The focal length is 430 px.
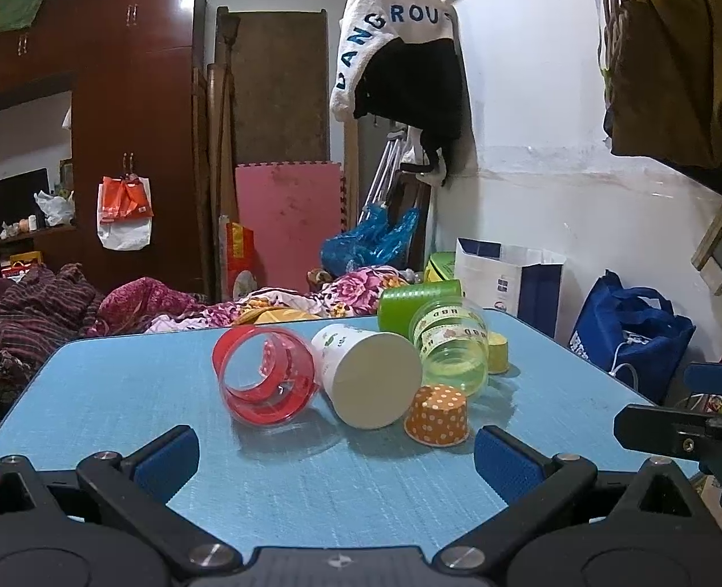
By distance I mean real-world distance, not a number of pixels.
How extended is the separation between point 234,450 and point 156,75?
234.1 cm

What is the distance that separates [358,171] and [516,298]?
2.062 m

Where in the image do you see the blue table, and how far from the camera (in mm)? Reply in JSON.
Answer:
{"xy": [119, 383], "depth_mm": 346}

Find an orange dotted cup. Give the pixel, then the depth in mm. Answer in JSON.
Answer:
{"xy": [439, 415], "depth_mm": 283}

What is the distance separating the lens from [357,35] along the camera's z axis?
3.876ft

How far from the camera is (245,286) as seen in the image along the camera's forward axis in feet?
7.993

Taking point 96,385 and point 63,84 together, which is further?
point 63,84

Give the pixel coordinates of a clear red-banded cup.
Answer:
(264, 378)

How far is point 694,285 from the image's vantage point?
1.958 ft

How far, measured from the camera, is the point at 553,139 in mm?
958

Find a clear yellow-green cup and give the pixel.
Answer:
[452, 349]

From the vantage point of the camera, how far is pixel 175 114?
2.021m

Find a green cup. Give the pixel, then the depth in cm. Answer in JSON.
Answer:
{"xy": [415, 301], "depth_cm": 42.7}

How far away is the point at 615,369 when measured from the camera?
60.0 cm

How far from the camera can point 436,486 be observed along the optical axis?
24.5cm

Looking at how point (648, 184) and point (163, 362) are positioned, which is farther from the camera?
point (648, 184)

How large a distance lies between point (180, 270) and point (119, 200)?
533mm

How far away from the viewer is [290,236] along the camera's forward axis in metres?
2.703

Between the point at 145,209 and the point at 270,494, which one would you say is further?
the point at 145,209

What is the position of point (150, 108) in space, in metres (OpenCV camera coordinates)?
(-1.109, -1.031, 1.968)

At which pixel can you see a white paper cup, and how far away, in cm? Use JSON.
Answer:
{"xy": [369, 378], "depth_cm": 29.3}

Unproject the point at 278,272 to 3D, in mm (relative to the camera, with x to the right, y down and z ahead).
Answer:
(-524, -141, 2717)

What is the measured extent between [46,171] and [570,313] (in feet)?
9.249
